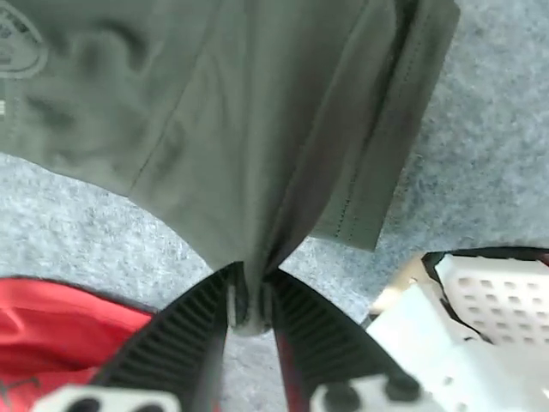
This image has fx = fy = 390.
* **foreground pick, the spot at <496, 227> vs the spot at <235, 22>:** The spot at <235, 22>
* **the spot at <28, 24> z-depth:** 163 millimetres
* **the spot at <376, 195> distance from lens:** 180 millimetres
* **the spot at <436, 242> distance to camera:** 196 millimetres
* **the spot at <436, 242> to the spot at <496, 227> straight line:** 29 millimetres
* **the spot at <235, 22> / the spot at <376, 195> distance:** 96 millimetres
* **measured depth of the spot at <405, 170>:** 184 millimetres
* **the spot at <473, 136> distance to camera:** 177 millimetres
